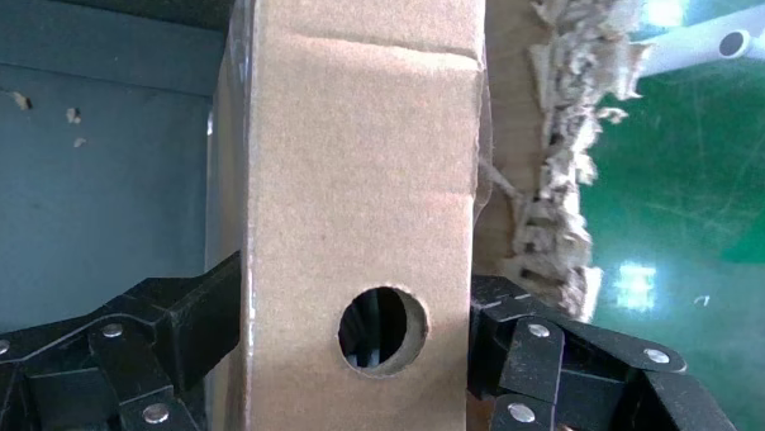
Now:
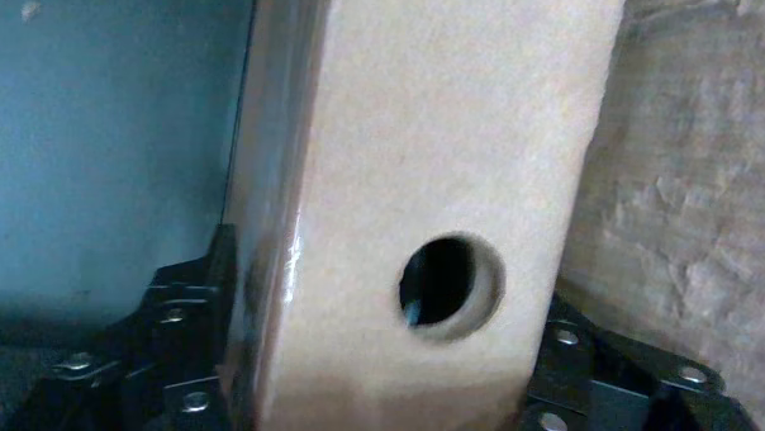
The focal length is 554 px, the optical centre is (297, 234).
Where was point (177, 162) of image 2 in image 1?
[176, 234]
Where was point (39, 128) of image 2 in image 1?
[85, 216]
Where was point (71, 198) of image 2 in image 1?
[105, 261]
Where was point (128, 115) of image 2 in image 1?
[142, 205]
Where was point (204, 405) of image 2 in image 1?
on the gripper
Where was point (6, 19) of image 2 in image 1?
[65, 149]
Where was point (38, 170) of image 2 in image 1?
[84, 243]
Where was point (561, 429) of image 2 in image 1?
on the gripper
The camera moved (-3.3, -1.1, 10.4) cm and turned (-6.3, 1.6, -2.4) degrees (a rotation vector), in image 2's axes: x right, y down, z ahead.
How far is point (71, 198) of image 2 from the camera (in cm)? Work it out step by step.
In image 1: (105, 261)
Lens distortion: small
Without the rotation = (105, 261) rotated by (6.3, -1.6, 2.4) degrees = (87, 192)
Parallax in x = 87 - 71 = 16 px
Pixels from centre = 87 - 297 = -210 px
Depth = (focal length * move right - pixels from centre * move ahead) / parallax = (554 * (-3.3) - (-210) * 10.4) / 16 = (-1828.2 - (-2184)) / 16 = 355.8 / 16 = 22.2 cm
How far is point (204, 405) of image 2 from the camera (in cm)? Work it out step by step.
In image 1: it moves with the camera, so can't triangulate
Depth by eye ~ 9.1 cm
